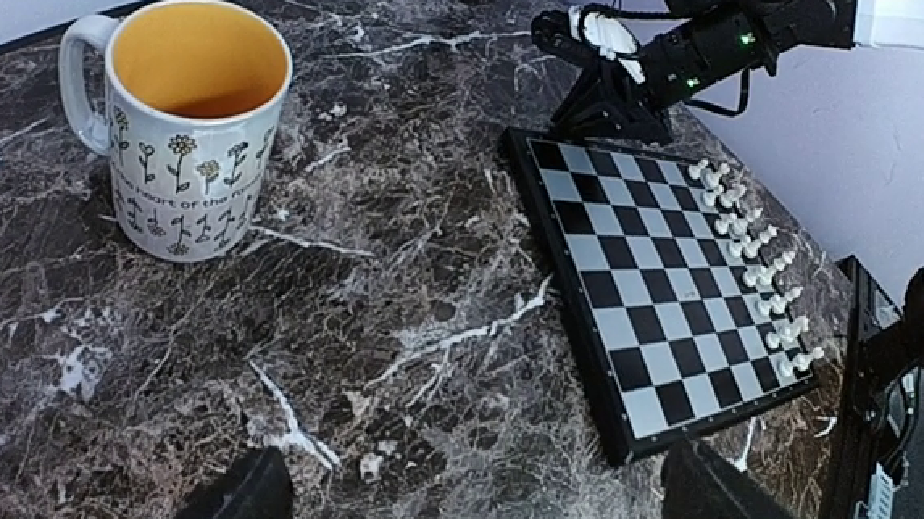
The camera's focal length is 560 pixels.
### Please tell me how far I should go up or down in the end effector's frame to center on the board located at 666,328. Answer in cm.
down 17.5 centimetres

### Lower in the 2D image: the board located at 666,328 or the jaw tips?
the jaw tips

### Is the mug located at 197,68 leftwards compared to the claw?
yep

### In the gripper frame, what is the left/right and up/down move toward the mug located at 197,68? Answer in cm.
left 14.6 centimetres, up 3.5 centimetres

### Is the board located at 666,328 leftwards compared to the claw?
nope

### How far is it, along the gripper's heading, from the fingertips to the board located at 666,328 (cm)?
25.6 centimetres

